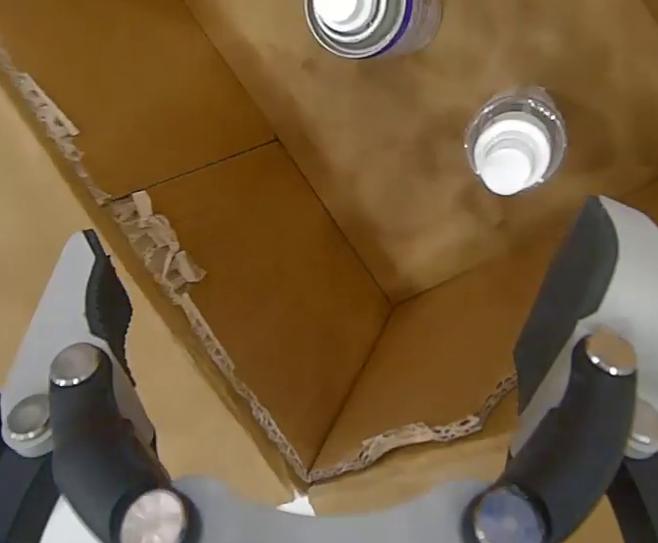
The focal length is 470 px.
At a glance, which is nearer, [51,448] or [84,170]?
[51,448]

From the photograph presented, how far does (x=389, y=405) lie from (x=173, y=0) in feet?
0.928

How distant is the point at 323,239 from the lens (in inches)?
12.56

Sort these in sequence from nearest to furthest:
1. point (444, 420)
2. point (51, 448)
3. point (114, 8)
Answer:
point (51, 448) < point (444, 420) < point (114, 8)

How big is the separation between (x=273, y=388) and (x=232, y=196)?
10.4 cm

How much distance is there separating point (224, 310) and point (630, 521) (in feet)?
0.600

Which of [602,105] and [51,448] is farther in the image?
[602,105]

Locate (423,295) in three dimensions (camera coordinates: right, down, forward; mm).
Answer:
(63, 18, 329)

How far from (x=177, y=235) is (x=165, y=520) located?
17.9 centimetres

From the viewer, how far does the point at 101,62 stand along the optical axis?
9.07 inches

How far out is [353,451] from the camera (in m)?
0.218

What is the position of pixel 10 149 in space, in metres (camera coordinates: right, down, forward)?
(-0.135, -0.050, 0.199)

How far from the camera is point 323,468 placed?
224 millimetres

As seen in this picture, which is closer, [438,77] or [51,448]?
[51,448]

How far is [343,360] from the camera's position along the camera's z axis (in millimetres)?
284

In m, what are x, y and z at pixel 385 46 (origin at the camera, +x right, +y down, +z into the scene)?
(0.024, -0.095, 0.190)

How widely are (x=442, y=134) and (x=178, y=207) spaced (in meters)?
0.159

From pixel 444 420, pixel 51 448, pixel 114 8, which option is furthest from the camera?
pixel 114 8

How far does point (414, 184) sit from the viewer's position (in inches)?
11.96

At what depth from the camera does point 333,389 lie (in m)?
0.269

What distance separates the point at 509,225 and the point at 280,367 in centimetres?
16.0

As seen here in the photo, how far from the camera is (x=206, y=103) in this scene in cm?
28.1

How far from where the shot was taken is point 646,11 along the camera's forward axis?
21.0cm
